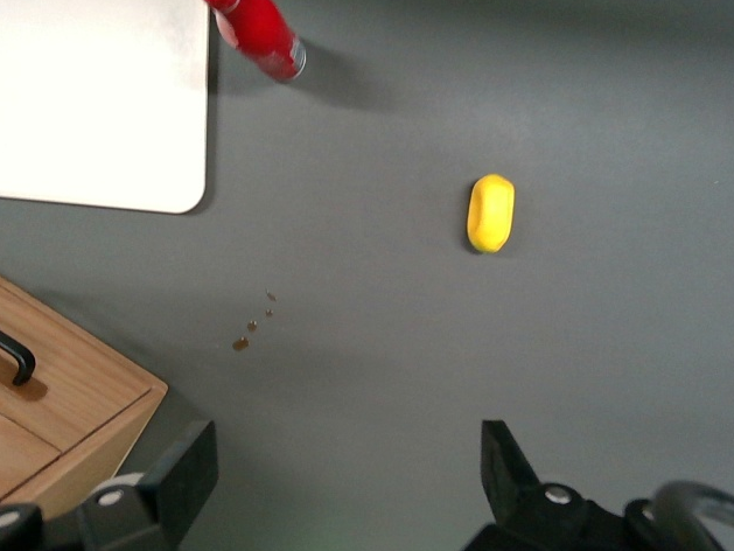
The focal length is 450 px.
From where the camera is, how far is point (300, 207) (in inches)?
20.11

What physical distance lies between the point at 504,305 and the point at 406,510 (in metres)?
0.29

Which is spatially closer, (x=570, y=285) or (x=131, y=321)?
(x=570, y=285)

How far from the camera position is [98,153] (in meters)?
0.51

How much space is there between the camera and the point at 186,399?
561mm

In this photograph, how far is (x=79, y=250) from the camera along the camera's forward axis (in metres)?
0.53

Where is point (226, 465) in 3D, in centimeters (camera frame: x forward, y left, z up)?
(57.4, 17.9, -24.3)

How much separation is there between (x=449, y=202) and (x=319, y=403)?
0.942 feet

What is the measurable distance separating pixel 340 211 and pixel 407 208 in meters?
0.08

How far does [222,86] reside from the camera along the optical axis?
492mm

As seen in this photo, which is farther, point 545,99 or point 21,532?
point 545,99

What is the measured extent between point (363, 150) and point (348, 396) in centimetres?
29.1

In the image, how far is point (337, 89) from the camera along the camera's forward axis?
1.593 feet

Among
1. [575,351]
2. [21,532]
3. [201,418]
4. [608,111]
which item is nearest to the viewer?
[21,532]

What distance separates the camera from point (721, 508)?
22.6 cm

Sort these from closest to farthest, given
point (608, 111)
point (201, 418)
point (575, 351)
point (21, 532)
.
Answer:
point (21, 532), point (608, 111), point (575, 351), point (201, 418)

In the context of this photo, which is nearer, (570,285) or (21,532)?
(21,532)

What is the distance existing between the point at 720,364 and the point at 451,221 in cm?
36.1

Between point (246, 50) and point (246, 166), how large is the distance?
0.14 m

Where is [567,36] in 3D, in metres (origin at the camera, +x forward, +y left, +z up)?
(0.464, -0.210, 0.250)

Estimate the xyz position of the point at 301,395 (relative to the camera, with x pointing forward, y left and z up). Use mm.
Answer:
(552, 80, -147)

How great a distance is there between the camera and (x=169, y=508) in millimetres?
110

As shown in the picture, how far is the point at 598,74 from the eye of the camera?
469 mm
